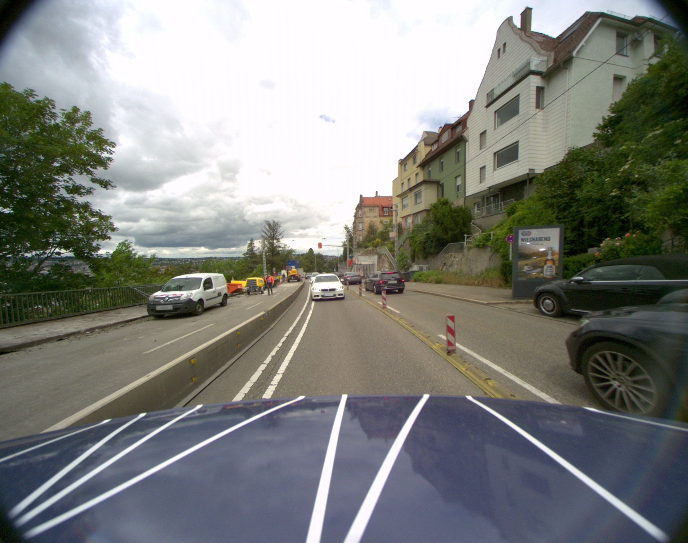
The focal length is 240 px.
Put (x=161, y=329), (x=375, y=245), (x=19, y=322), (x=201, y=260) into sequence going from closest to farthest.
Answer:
(x=161, y=329) < (x=19, y=322) < (x=375, y=245) < (x=201, y=260)

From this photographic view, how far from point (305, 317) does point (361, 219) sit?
193 feet

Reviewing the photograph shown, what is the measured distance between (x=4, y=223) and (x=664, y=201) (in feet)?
58.3

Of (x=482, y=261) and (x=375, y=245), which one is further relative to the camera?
(x=375, y=245)

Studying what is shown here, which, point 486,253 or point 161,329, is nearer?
point 161,329

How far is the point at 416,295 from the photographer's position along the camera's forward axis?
45.6 ft

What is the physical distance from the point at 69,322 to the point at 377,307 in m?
12.0

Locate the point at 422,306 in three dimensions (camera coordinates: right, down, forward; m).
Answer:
(3.24, 1.35, 10.17)

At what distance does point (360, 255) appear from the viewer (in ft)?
145

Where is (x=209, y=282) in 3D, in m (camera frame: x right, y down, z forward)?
(-6.42, 0.37, 11.40)

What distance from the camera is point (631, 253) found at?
728 centimetres

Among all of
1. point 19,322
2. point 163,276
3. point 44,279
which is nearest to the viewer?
point 19,322

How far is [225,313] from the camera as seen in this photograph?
36.8 ft

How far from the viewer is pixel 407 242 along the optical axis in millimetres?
30566

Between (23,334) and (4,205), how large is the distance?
16.5 feet

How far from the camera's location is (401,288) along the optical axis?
44.2ft

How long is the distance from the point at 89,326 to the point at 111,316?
2.13m

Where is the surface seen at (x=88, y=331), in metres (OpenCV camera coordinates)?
(-8.22, 1.85, 7.74)

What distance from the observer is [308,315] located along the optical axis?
31.0 feet

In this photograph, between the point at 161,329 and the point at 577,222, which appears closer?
the point at 161,329

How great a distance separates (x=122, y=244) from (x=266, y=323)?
77.1ft

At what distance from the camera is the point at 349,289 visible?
2009 centimetres

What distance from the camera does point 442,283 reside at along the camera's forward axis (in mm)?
18079
